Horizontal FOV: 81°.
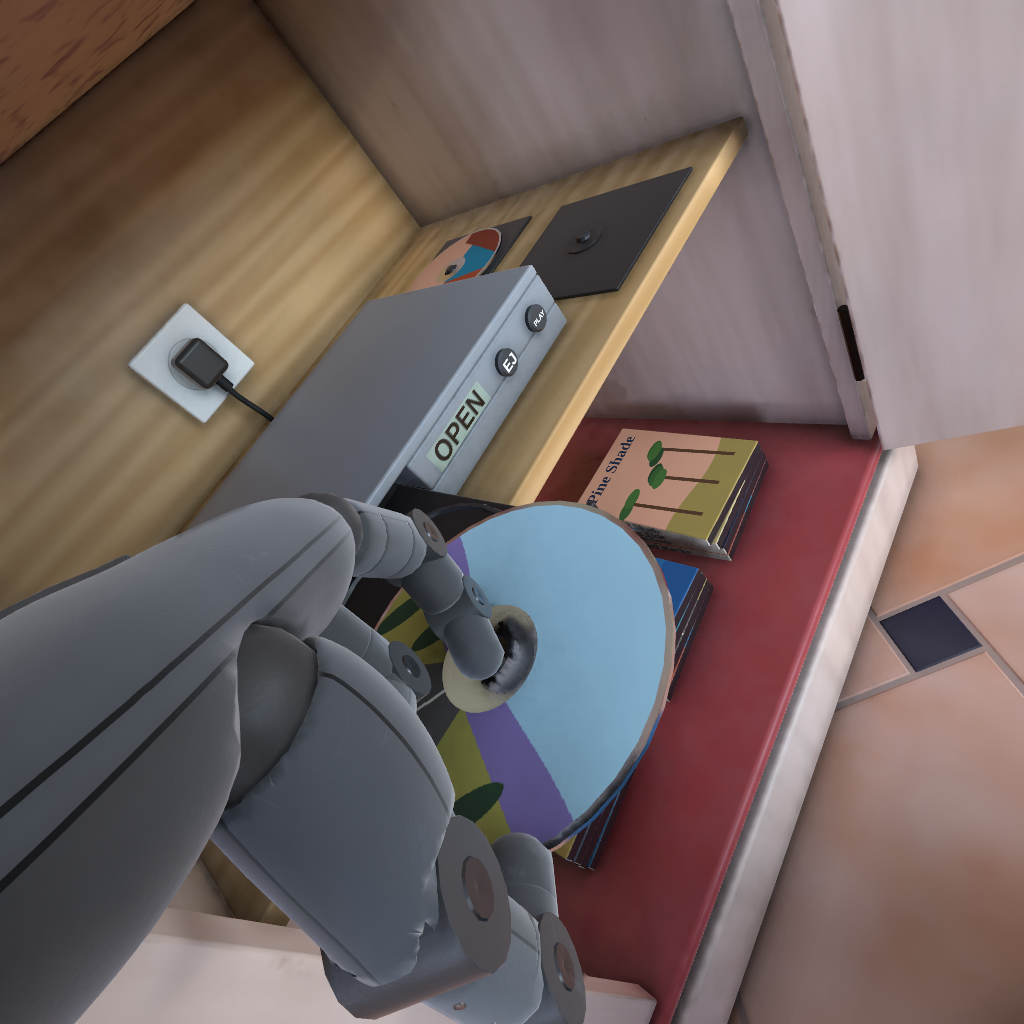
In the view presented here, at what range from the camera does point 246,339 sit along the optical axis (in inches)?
25.04

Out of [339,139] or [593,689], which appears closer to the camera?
[593,689]

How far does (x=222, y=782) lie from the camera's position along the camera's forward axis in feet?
0.222

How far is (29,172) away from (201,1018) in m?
0.618

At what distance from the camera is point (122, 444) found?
572 millimetres

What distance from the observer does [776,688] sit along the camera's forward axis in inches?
22.02

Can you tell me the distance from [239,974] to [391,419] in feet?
0.911

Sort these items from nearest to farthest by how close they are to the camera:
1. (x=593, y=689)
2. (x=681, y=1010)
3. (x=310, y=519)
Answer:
(x=310, y=519) → (x=593, y=689) → (x=681, y=1010)

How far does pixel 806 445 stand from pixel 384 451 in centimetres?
53.9

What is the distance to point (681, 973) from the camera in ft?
1.566

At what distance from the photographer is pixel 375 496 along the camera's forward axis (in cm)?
33.7

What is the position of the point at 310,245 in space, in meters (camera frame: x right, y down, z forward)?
(-0.225, -0.298, 0.669)

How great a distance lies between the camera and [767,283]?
1.889ft

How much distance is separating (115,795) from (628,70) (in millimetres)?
578

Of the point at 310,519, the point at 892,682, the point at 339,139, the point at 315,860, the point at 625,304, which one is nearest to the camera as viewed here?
the point at 315,860

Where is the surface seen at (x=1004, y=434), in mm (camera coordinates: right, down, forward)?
(576, -91, 700)

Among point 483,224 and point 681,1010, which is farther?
point 483,224

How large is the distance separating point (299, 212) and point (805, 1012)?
0.910 metres

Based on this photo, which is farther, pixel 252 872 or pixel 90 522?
pixel 90 522

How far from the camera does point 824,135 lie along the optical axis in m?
0.411

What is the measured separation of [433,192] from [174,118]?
263mm

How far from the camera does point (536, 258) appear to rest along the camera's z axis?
509 mm

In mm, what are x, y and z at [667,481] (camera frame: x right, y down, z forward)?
(183, -36, 705)
